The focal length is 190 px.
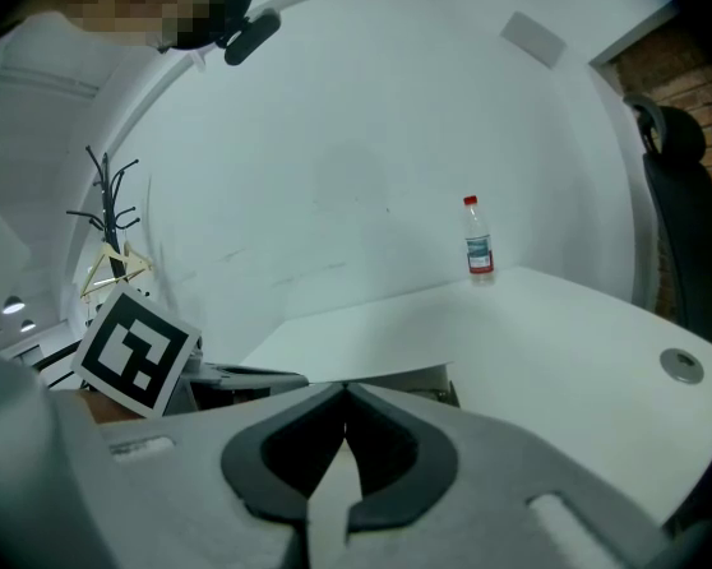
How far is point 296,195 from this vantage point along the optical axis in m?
0.561

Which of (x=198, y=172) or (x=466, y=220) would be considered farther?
(x=198, y=172)

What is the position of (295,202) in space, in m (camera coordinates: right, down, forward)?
(-0.191, -0.263, 0.566)

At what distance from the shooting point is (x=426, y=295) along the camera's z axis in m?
0.525

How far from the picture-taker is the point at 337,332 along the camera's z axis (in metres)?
0.459

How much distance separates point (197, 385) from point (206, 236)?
780 mm

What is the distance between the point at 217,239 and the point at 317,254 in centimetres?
42.0

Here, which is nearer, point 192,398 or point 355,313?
point 192,398

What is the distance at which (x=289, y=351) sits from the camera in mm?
426

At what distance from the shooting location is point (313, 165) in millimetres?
533

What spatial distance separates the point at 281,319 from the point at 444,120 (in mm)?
856

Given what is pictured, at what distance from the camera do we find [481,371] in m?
0.214

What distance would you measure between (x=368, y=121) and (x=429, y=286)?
21.25 inches

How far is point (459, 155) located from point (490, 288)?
397mm

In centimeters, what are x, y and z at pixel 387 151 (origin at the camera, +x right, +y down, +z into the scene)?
(9.5, -39.3, 49.9)

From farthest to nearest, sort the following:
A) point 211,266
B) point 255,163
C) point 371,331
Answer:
point 211,266 → point 255,163 → point 371,331

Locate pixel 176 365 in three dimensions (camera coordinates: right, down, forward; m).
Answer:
(-0.107, 0.049, 0.084)

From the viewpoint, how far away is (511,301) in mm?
346

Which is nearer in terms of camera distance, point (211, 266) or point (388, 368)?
point (388, 368)

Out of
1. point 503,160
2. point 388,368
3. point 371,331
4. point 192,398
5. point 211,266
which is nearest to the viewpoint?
point 192,398

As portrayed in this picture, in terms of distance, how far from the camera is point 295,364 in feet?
1.195

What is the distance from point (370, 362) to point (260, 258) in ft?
1.727

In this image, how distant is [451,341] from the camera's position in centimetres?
29.8
